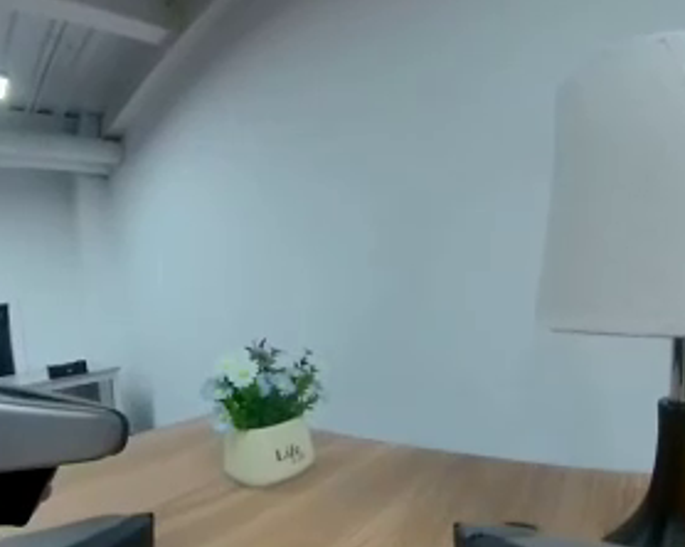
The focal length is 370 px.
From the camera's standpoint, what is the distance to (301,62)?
1.310m

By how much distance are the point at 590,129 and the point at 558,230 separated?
0.190 feet

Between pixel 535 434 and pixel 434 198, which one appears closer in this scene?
pixel 535 434

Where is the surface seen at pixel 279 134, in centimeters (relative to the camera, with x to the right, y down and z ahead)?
(-22.8, -53.0, 139.0)

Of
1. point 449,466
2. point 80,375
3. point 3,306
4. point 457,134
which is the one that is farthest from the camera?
point 3,306

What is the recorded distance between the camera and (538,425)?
85.1cm

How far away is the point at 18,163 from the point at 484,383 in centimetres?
298.0

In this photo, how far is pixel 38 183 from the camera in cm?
249.9

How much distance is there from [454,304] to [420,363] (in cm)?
20.1

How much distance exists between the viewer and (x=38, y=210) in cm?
247.7

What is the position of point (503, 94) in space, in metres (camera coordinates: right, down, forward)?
(0.403, -0.452, 0.895)

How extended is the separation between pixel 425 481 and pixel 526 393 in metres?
0.601

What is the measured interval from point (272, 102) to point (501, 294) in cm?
108.8

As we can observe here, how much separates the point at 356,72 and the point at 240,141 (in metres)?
0.596

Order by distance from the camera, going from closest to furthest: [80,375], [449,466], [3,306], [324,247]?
1. [449,466]
2. [324,247]
3. [80,375]
4. [3,306]

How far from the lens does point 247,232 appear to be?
4.965 feet

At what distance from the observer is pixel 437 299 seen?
1.024 meters

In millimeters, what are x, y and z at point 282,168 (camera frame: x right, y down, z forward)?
(-219, -394, 1385)

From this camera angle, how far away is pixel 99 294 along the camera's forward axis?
8.273ft

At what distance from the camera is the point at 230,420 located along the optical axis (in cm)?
41.6

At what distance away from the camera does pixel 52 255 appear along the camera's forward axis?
2.527 metres

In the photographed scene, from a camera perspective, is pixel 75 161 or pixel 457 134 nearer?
pixel 457 134

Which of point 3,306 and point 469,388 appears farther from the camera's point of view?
point 3,306
